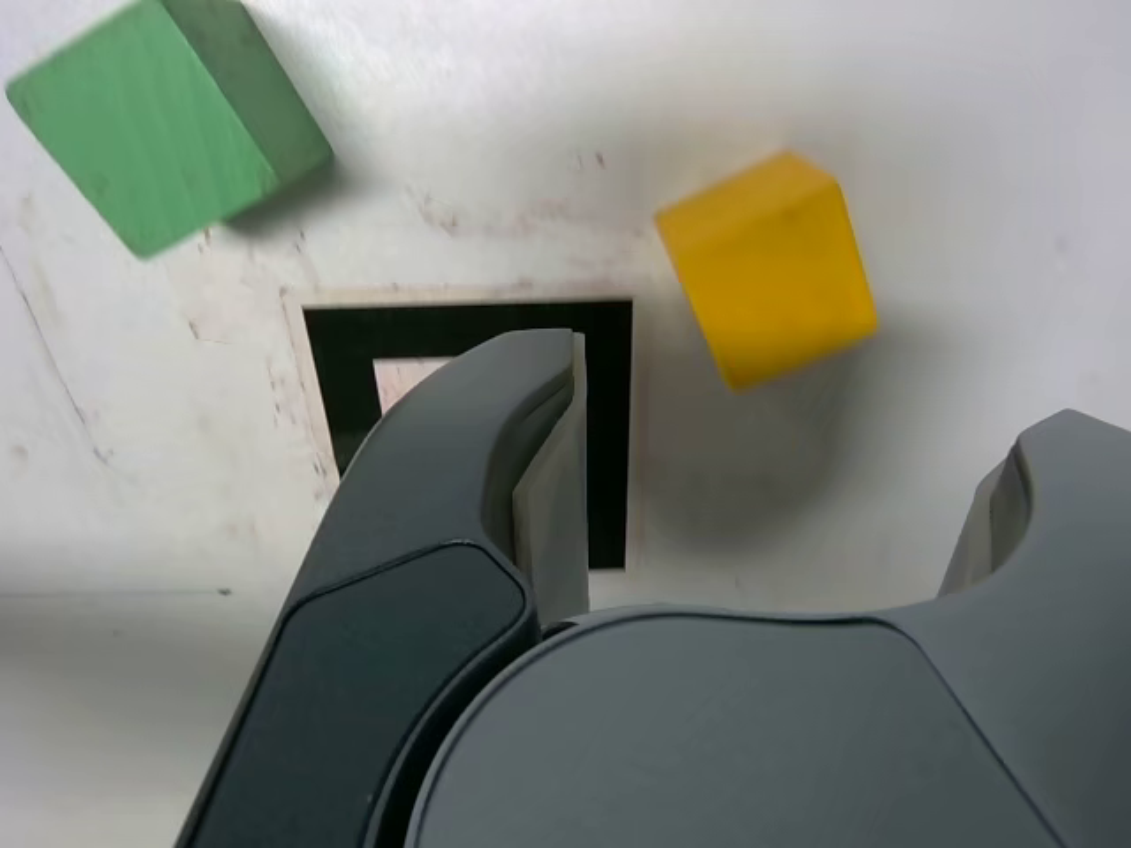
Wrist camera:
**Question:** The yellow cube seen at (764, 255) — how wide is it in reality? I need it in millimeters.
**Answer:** Approx. 39 mm

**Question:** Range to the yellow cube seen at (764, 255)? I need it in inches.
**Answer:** Approx. 6.3 in

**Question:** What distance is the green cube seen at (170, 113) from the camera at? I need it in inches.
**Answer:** Approx. 5.6 in

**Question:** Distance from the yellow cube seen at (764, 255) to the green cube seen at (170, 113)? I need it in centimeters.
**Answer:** Approx. 13.2 cm

